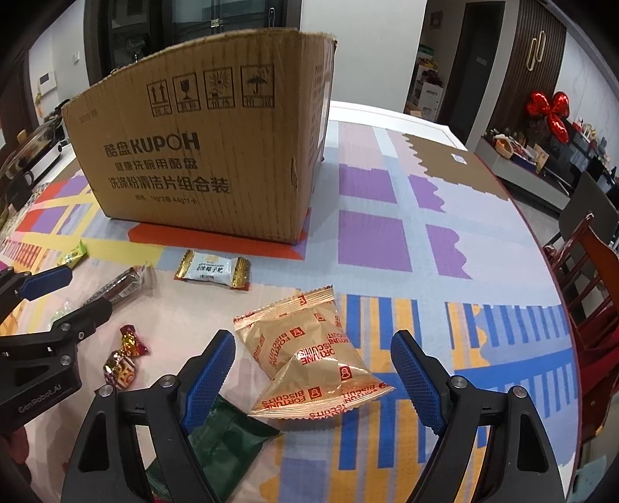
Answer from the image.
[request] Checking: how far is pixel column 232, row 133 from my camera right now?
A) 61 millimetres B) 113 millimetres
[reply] B) 113 millimetres
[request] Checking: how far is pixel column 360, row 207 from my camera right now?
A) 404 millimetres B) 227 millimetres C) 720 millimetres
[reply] B) 227 millimetres
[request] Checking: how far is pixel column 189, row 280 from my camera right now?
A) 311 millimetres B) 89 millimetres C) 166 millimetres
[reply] C) 166 millimetres
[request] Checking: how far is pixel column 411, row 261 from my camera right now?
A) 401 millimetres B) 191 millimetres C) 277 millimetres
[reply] B) 191 millimetres
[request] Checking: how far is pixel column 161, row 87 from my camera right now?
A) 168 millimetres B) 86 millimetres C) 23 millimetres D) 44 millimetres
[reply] B) 86 millimetres
